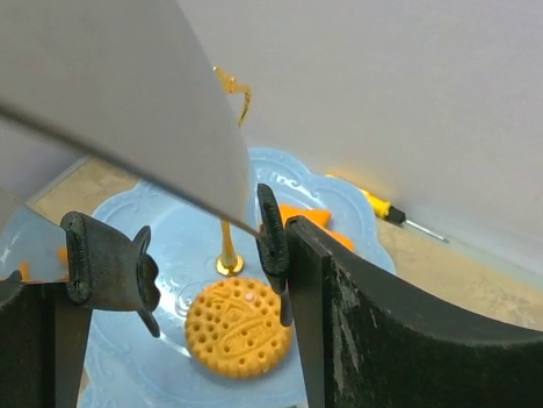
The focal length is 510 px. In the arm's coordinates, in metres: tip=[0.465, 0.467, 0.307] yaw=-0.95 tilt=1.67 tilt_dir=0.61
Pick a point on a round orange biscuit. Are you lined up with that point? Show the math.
Round orange biscuit: at (237, 338)
Where the gripper would land if lowered vertically: (220, 358)
Error right in the picture ≈ 0.008 m
Error up in the picture ≈ 0.008 m
Picture right, in the arm's axes = (cos(yaw), sin(yaw)) = (cos(-0.95), sin(-0.95)) = (0.582, -0.813)
Picture up, in the arm's axes = (-sin(yaw), cos(yaw)) = (0.813, 0.582)
Move = error right × picture right + error up × picture up = 0.008 × (0.582, -0.813) + 0.008 × (0.813, 0.582) = (0.011, -0.002) m
Target = tip + move = (0.465, 0.467) + (0.011, -0.002) = (0.476, 0.465) m
Length of the move = √(0.011² + (-0.002)²) = 0.011 m
Lined up (within 0.02 m)? 0.011 < 0.02, so yes
